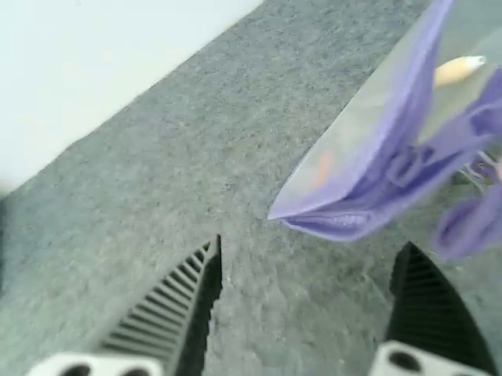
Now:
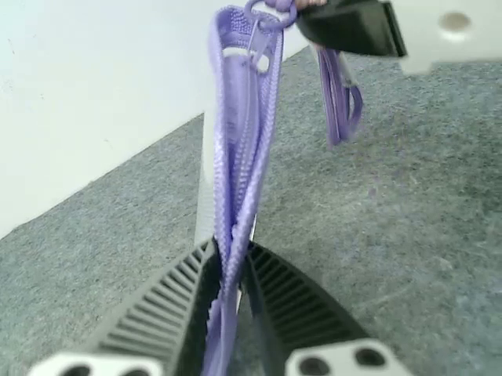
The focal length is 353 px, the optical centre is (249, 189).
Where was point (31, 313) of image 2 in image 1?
[99, 233]
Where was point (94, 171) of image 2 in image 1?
[139, 84]
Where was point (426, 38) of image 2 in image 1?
out of view
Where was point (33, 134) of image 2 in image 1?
[73, 45]
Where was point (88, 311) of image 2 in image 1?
[153, 234]
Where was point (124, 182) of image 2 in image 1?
[172, 97]
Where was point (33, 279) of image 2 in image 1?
[95, 199]
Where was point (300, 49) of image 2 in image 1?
out of view
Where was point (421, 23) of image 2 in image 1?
out of view
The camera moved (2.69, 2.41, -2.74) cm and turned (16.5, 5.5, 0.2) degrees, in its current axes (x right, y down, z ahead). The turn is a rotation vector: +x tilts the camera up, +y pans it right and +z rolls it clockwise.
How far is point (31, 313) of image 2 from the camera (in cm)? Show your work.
Match in image 1: (99, 233)
Lens distortion: small
Without the rotation = (99, 233) rotated by (-16.5, -5.5, -0.2) degrees = (42, 349)
Shift in y = 349 - 313 = 36 px
Pixels from centre = 349 - 189 = 160 px
Depth = (focal length · move down - pixels from centre · move ahead) / shift = (353 · 2.41 - 160 · (-2.74)) / 36 = (850.73 - (-438.4)) / 36 = 1289.13 / 36 = 35.8 cm
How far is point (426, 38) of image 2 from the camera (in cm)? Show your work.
Match in image 1: out of view, so can't triangulate
Depth by eye ≈ 13.2 cm
